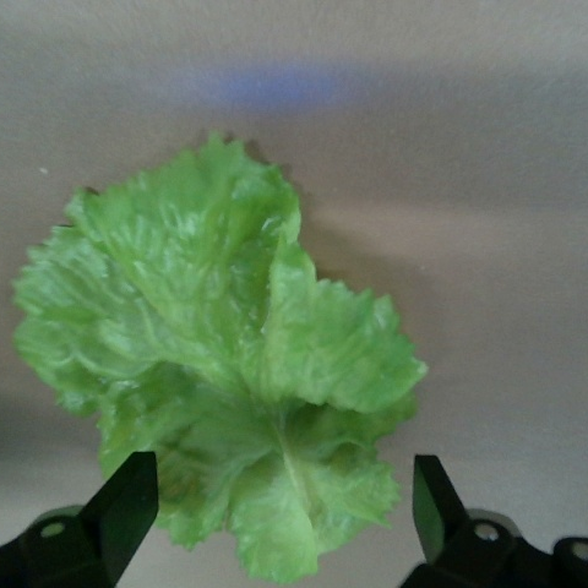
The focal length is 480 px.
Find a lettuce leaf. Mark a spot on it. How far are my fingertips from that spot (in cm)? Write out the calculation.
Where the fingertips would meet: pixel (289, 468), depth ≈ 16.4 cm
Lettuce leaf: pixel (183, 321), depth ≈ 13.8 cm
Forward = object depth − fingertip depth = 13.8 − 16.4 = -2.6 cm
Right of the fingertips ≈ -2.9 cm
Down from the fingertips ≈ -5.2 cm
Total distance = √(forward² + right² + down²) = √((-2.6)² + (-2.9)² + (-5.2)²) = 6.5 cm
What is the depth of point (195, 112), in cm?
12.5
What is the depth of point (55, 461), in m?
0.19
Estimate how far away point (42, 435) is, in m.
0.18
